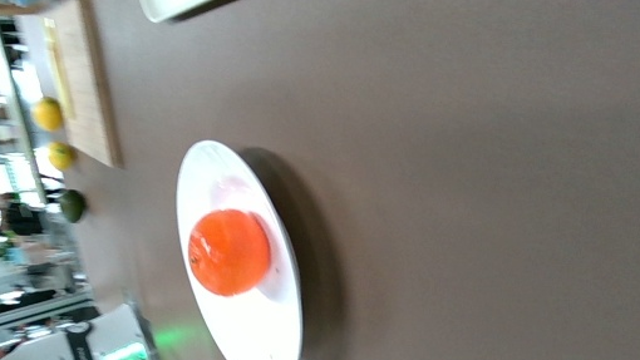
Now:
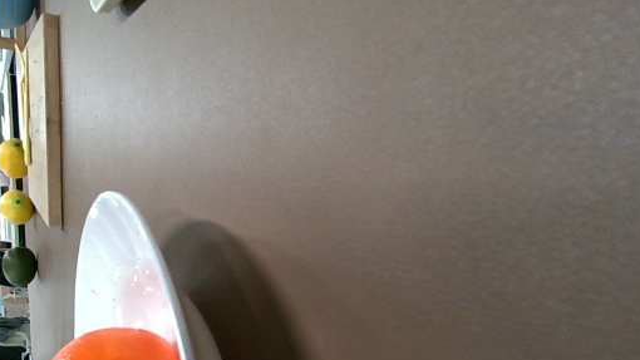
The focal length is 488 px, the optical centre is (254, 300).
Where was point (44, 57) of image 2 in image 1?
[83, 33]
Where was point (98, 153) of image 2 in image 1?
[162, 110]
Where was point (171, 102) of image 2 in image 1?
[227, 84]
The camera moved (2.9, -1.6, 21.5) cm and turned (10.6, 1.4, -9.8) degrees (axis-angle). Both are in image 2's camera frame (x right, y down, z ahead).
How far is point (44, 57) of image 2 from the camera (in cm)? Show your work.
Match in image 1: (83, 33)
Lens distortion: small
Corrected for the turn = (83, 33) rotated by (-10.6, -1.4, 9.8) degrees = (121, 115)
Parallax in x = 121 − 44 = 77 px
Pixels from centre = 121 − 254 = -133 px
Depth = (focal length × move right − pixels from centre × move ahead) ÷ parallax = (488 × 2.9 − (-133) × 21.5) ÷ 77 = (1415.2 − (-2859.5)) ÷ 77 = 4274.7 ÷ 77 = 55.5 cm
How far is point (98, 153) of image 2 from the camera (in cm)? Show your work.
Match in image 1: (162, 110)
Lens distortion: small
Corrected for the turn = (162, 110) rotated by (-10.6, -1.4, 9.8) degrees = (180, 194)
Parallax in x = 180 − 98 = 82 px
Pixels from centre = 180 − 254 = -74 px
Depth = (focal length × move right − pixels from centre × move ahead) ÷ parallax = (488 × 2.9 − (-74) × 21.5) ÷ 82 = (1415.2 − (-1591)) ÷ 82 = 3006.2 ÷ 82 = 36.7 cm
